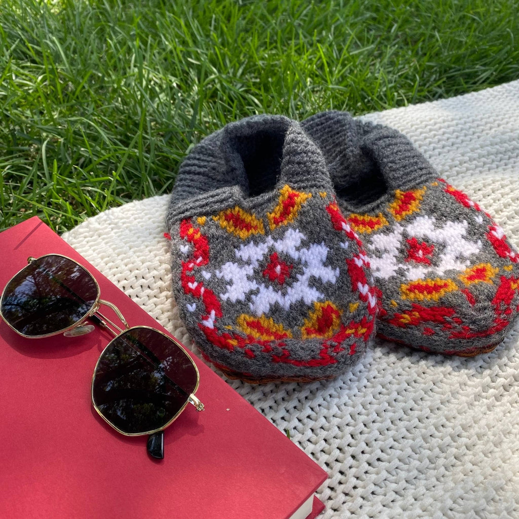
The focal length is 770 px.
Operator: Is the dark tinted lens at column 142, row 381 small enough across to fit a 0.024 meters opening? Return a boolean.
Robot: false
Operator: how wide would u say the gray knitted slipper at column 268, row 257 is
Round it. Answer in a sentence.
Robot: The real-world width of the gray knitted slipper at column 268, row 257 is close to 0.11 meters.
Operator: How distant is the gray knitted slipper at column 268, row 257 from the dark tinted lens at column 142, row 381? Round it. Answer in a sentence.
Robot: The 3D distance between the dark tinted lens at column 142, row 381 and the gray knitted slipper at column 268, row 257 comes to 0.11 meters.
